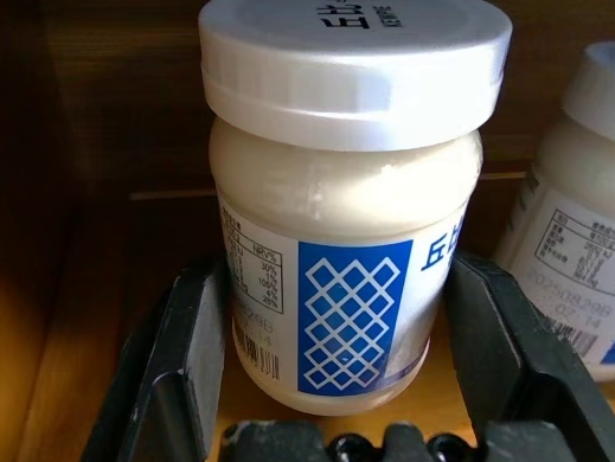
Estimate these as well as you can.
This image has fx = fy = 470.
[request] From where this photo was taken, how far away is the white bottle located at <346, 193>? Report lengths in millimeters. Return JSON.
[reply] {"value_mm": 75}
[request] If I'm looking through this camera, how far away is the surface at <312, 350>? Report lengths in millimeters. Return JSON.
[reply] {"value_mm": 98}
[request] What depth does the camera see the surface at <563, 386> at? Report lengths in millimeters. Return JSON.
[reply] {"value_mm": 67}
